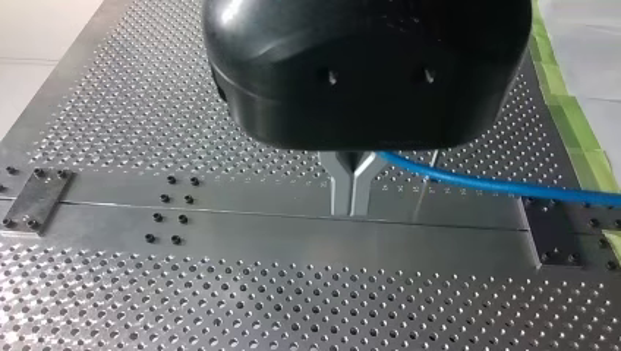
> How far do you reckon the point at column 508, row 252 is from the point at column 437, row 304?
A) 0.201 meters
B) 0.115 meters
B) 0.115 meters
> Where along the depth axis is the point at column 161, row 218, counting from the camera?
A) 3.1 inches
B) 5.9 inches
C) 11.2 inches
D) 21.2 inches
D) 21.2 inches
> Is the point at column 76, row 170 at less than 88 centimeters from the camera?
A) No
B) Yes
B) Yes
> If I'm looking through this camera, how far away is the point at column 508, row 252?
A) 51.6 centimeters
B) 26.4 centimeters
A) 51.6 centimeters
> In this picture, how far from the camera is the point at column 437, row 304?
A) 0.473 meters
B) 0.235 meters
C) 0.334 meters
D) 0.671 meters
A) 0.473 meters
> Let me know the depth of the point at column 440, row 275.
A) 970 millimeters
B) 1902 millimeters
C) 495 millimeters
C) 495 millimeters
